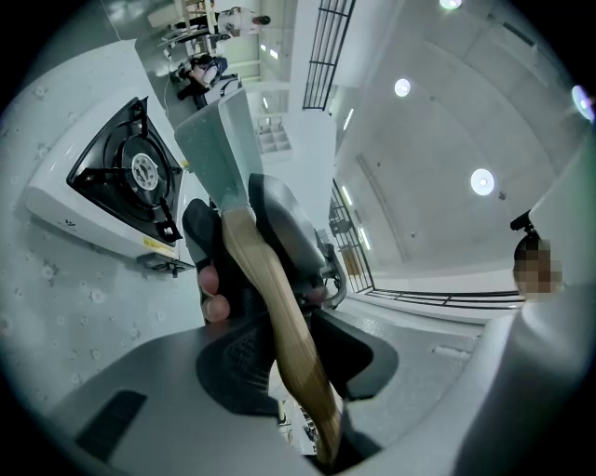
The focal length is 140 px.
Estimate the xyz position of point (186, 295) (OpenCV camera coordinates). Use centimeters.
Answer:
(-30.6, 15.7, 31.6)

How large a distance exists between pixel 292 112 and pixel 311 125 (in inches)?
31.18

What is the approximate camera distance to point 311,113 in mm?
3554

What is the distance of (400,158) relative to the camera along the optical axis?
4.062 metres

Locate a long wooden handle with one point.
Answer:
(278,320)

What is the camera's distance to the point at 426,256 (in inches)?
155.59

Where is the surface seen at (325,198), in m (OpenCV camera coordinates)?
(0.624, -0.890, 3.001)

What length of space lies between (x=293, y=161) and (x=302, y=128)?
1276mm

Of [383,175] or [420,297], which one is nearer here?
[420,297]

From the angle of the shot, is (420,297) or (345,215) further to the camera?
(345,215)

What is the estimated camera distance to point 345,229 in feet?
15.732

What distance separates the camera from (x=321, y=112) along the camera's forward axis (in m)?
3.705

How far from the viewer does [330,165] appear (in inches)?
124.95

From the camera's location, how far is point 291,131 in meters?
3.176

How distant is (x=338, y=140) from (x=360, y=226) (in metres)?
4.457

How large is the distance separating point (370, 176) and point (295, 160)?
4.547 meters

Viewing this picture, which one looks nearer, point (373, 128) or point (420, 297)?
point (420, 297)

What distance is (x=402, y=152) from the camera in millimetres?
3884
